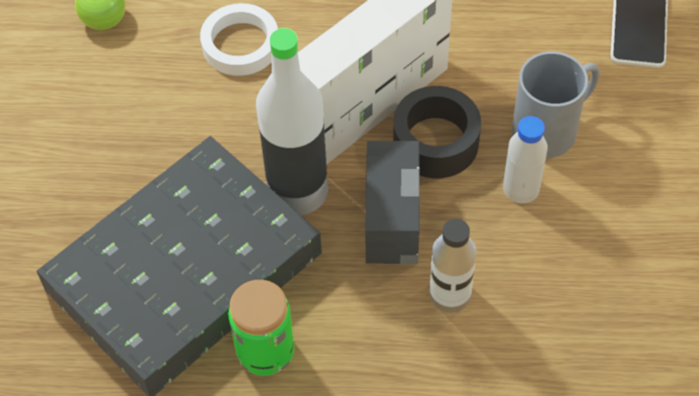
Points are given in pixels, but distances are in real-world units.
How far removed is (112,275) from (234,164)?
0.205 meters

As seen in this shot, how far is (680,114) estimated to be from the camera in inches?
69.29

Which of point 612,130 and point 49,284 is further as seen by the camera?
point 612,130

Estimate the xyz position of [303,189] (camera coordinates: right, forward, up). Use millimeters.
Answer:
(-55, 1641, 10)

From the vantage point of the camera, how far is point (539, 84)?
1.727 meters

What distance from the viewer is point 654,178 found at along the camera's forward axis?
1709 millimetres

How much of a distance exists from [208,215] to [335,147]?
0.192 meters

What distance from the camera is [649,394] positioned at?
1.554 meters

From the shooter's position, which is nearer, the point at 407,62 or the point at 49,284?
the point at 49,284

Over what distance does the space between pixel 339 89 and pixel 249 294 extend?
28.3 cm

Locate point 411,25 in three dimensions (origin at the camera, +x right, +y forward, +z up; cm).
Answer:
(7.6, 165.3, 20.9)

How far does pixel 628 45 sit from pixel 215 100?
55.2 cm

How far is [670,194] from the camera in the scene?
1.696 meters

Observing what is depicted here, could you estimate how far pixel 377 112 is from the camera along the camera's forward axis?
173.9cm

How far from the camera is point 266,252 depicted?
63.13 inches

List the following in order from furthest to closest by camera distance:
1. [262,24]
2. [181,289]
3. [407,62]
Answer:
[262,24]
[407,62]
[181,289]

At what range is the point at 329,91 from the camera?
160.8 cm
